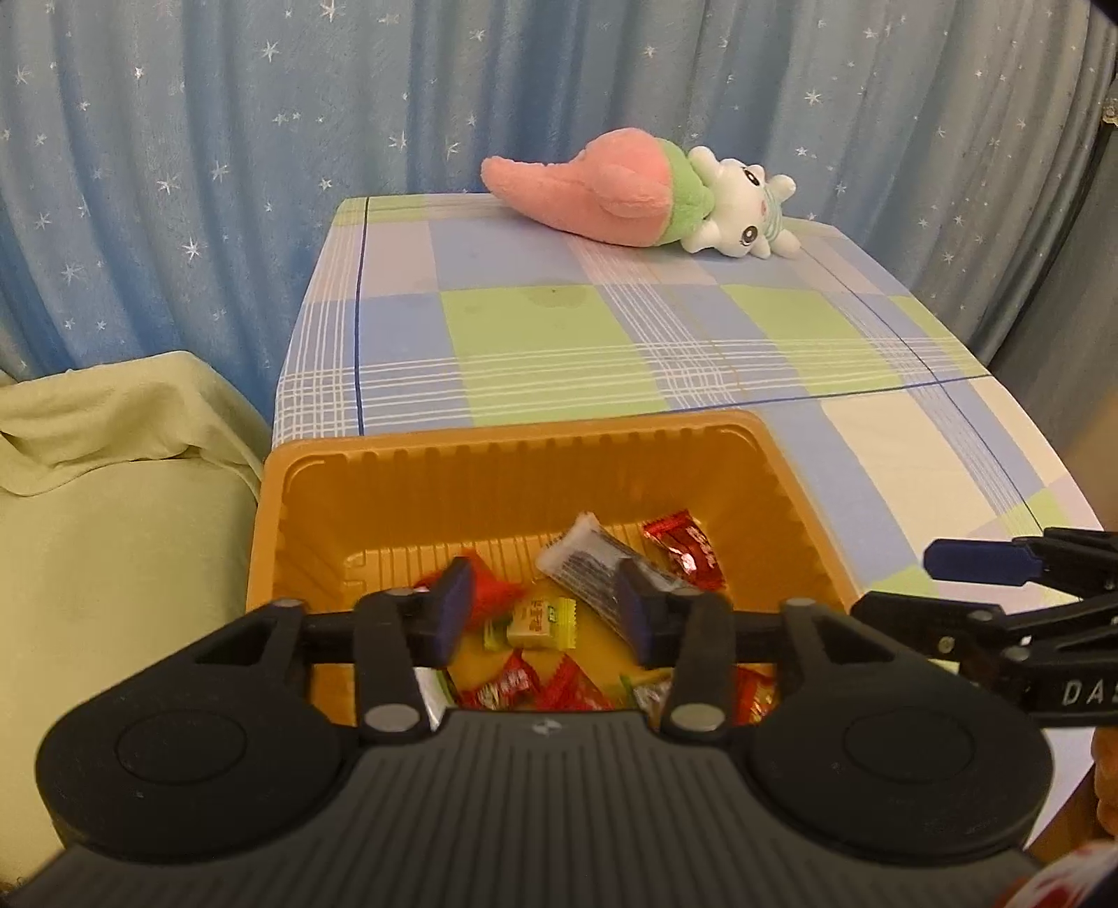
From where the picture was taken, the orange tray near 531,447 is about 26 cm away.
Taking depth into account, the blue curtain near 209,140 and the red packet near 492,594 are 70 cm apart.
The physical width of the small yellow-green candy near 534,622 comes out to 3 cm.
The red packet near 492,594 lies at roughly 24 cm from the camera.
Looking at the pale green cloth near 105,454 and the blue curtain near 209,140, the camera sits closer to the blue curtain.
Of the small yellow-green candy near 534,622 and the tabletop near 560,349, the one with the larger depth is the tabletop.
